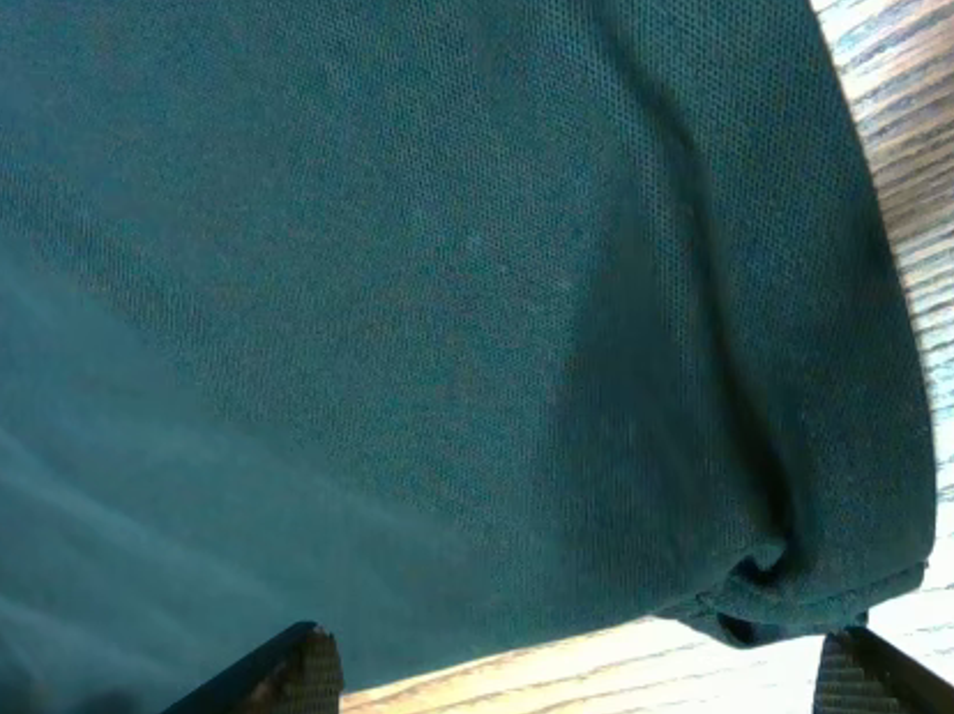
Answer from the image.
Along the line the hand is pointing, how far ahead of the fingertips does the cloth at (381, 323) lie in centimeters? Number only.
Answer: 8
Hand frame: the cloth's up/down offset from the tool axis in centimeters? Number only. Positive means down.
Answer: -2
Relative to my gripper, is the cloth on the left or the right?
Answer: left
